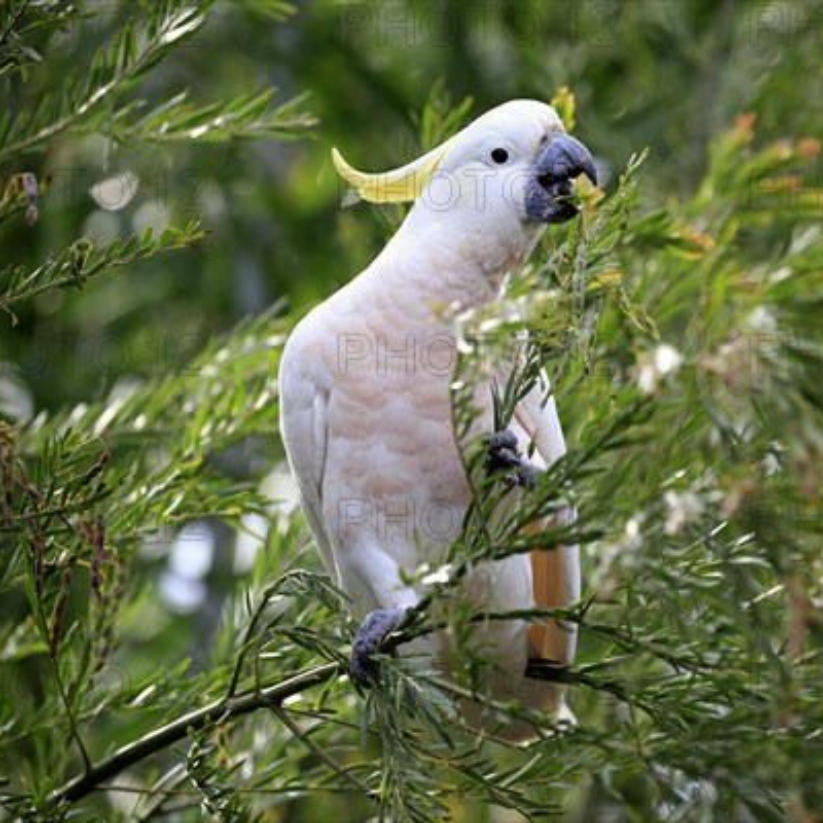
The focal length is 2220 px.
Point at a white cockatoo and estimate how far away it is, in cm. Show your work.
Position in the image: (408, 404)
Endpoints: (451, 138), (463, 712)
Span in pixels = √((463 − 451)² + (712 − 138)²) = 574 px
Physical span ≈ 39.0 cm
Depth = focal length × physical span ÷ span in pixels = 2220 × 39.0 ÷ 574 = 150.8 cm
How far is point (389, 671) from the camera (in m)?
1.33
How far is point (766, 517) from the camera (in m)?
1.18
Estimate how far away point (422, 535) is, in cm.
149.9
